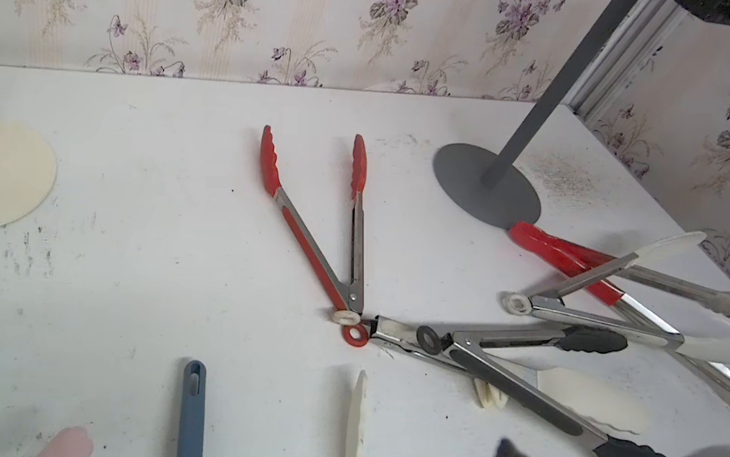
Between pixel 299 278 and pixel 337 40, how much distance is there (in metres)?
0.365

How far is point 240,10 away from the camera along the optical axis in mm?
606

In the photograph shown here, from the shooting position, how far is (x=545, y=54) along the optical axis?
2.945 feet

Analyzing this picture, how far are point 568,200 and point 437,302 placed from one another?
0.303 metres

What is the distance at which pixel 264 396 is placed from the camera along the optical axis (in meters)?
0.395

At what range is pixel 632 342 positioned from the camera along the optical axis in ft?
2.002

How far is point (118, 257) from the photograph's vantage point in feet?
1.340

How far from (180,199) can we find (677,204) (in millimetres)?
774

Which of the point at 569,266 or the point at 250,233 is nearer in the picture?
the point at 250,233

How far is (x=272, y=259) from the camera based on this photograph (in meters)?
0.479

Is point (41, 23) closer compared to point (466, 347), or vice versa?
point (466, 347)

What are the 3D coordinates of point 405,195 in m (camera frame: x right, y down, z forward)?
(0.040, -0.037, 0.618)

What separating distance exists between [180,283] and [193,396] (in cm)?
10.0

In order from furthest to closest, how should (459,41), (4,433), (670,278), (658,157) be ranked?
(658,157) → (459,41) → (670,278) → (4,433)

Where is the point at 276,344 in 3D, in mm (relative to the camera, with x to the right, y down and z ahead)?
(-77, 91, 427)

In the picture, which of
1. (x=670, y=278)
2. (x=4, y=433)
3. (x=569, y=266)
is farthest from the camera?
(x=670, y=278)

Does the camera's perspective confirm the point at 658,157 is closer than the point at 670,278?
No

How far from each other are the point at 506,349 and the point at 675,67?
23.62 inches

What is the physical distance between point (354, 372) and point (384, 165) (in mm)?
273

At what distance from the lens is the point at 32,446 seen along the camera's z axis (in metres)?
0.302

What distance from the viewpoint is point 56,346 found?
1.126 ft

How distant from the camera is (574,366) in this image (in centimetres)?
55.5

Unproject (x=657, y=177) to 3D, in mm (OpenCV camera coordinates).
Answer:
(441, -79, 930)
